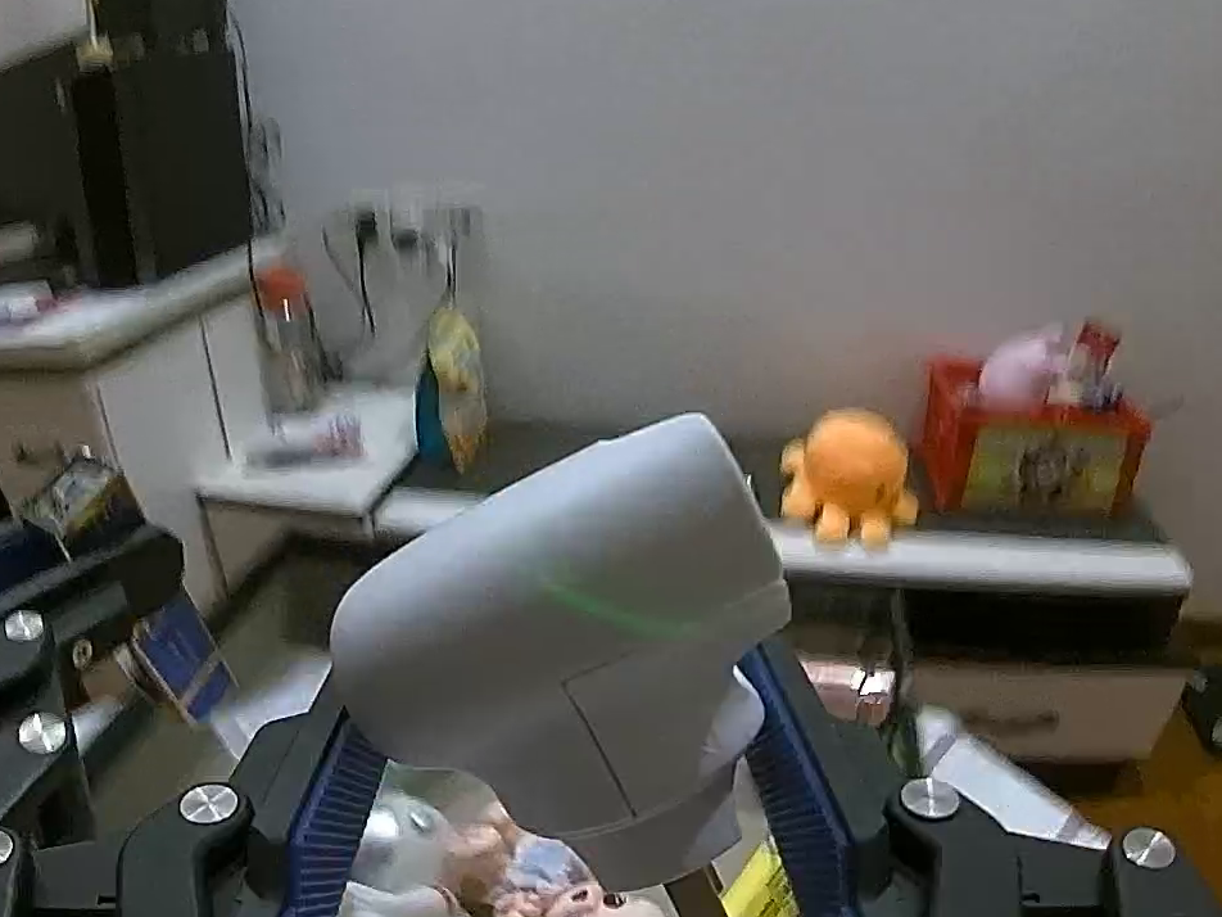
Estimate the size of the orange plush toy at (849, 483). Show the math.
Real span ≈ 15.6 cm
Endpoints: (849, 411), (849, 529)
Span in the image = 529 - 411 = 118 px
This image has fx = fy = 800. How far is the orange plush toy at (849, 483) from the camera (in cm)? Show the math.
Distance from the camera = focal length · real span / span in the image = 800 · 15.6 / 118 = 105.8 cm
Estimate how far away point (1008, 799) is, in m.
0.251
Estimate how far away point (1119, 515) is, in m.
0.983
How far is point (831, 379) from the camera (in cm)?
122.1
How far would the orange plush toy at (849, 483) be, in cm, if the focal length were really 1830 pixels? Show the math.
Distance from the camera = focal length · real span / span in the image = 1830 · 15.6 / 118 = 241.9 cm
